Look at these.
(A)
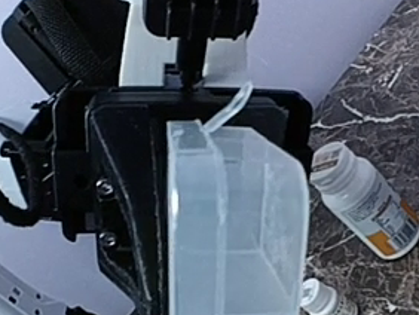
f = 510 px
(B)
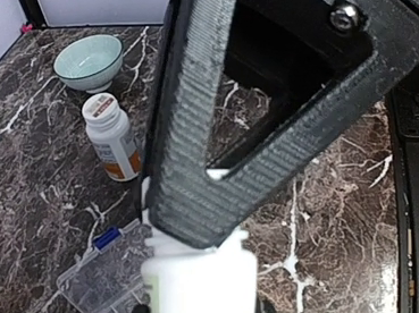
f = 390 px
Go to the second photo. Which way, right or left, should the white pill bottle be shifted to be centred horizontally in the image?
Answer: right
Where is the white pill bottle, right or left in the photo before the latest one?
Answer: right
